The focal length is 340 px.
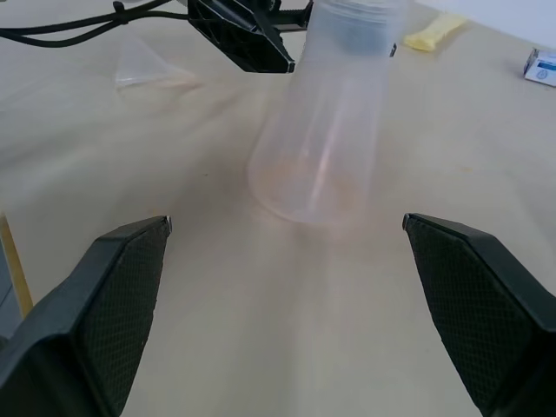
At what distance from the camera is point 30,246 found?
21.4cm

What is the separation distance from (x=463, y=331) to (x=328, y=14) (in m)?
0.155

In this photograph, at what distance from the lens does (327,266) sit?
219 millimetres

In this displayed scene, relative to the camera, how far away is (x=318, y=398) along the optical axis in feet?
0.531

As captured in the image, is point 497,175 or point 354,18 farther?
point 497,175

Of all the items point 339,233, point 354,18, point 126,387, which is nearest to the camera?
point 126,387

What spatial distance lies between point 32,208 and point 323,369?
21.8cm

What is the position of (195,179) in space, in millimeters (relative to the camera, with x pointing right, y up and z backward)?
(-60, 23, -267)

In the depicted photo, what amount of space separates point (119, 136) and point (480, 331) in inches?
11.94

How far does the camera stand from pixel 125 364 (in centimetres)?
6.8

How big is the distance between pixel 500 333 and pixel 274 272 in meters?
0.156

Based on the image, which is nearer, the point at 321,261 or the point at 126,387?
the point at 126,387

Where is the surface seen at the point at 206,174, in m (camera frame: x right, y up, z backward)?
(-0.052, 0.027, -0.272)

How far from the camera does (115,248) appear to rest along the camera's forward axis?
0.232 feet

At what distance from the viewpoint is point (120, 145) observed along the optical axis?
0.291m

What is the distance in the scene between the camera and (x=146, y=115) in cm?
32.6

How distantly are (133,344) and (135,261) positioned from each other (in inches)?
0.68

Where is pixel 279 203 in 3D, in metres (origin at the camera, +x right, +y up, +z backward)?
(0.005, 0.004, -0.256)

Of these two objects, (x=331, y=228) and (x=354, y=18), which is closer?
(x=354, y=18)

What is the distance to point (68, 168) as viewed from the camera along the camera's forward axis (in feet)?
0.873

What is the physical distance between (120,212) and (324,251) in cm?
14.3

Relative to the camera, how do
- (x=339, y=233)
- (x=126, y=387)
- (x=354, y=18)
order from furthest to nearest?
(x=339, y=233) > (x=354, y=18) > (x=126, y=387)

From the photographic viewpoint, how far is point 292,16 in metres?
0.246
